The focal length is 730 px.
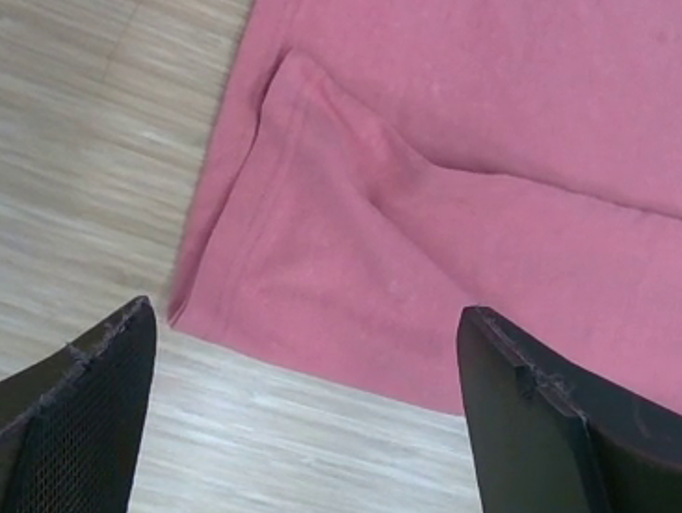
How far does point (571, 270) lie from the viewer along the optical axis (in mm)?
371

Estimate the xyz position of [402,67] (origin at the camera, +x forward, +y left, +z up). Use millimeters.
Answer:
(346, -29, 90)

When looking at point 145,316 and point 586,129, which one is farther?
point 586,129

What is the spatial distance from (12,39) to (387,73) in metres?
0.168

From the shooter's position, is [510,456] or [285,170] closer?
[510,456]

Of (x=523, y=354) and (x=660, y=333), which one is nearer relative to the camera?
(x=523, y=354)

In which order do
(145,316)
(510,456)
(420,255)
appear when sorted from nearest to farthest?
(510,456), (145,316), (420,255)

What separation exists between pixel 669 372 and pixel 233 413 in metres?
0.228

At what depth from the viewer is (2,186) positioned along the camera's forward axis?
1.009 ft

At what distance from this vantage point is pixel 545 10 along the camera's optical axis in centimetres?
36.1

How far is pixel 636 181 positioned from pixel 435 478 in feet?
0.599

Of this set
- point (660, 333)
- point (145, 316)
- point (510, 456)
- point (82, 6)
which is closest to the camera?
point (510, 456)

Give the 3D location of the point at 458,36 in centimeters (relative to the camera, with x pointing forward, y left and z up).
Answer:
(35.1, -5.7, 10.7)

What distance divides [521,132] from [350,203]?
0.316ft

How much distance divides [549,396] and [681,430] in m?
0.016

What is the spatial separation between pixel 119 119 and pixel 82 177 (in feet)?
0.098

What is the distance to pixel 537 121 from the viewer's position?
0.363 meters

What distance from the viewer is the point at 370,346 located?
34.3 centimetres

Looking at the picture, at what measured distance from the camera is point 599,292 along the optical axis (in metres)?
0.375

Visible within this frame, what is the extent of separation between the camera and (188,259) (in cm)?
32.5

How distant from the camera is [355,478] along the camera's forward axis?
1.152 ft

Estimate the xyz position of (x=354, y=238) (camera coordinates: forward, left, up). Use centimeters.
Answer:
(33.9, -0.6, 0.8)

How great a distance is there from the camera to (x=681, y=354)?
388mm
